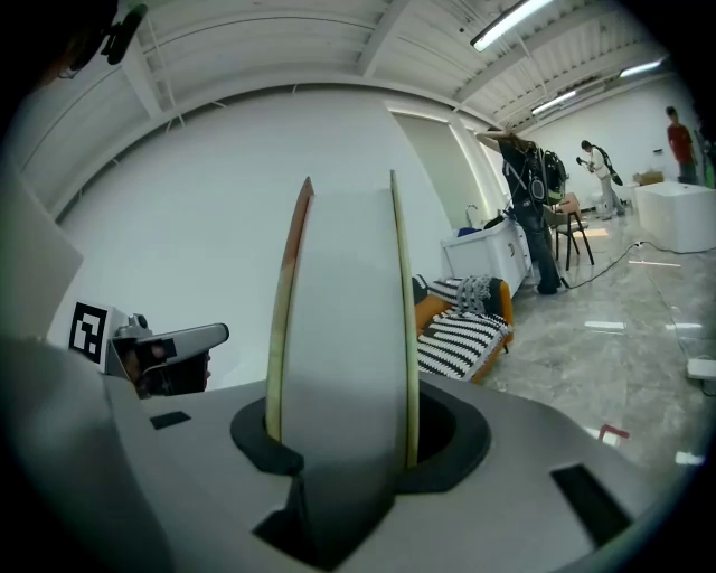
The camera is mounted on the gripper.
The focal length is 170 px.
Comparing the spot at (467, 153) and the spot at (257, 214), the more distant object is the spot at (467, 153).
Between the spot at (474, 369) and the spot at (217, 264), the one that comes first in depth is the spot at (474, 369).
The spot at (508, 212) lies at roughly 1142 millimetres from the camera.
